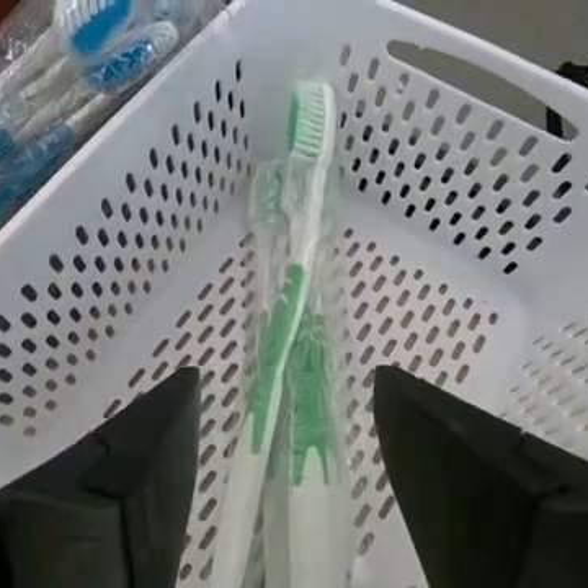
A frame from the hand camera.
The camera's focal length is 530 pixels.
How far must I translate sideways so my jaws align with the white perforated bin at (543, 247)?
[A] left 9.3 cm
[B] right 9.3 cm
[B] right 9.3 cm
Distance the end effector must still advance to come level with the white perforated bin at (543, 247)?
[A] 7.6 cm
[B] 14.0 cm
[A] 7.6 cm
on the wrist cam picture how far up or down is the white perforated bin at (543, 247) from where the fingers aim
up 0.9 cm
